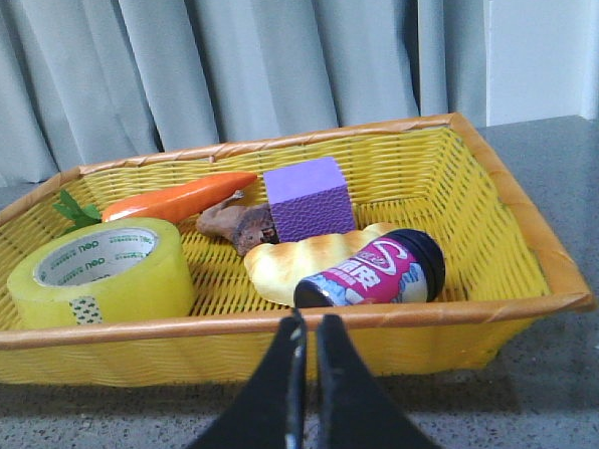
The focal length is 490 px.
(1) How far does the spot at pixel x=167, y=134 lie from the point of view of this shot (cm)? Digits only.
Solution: 65.6
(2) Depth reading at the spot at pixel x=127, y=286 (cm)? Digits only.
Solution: 30.0
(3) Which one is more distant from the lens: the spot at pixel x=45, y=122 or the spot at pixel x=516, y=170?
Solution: spot at pixel x=45, y=122
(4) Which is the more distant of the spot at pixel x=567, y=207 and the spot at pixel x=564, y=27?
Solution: spot at pixel x=564, y=27
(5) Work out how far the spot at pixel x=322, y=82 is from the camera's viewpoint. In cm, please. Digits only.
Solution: 62.9
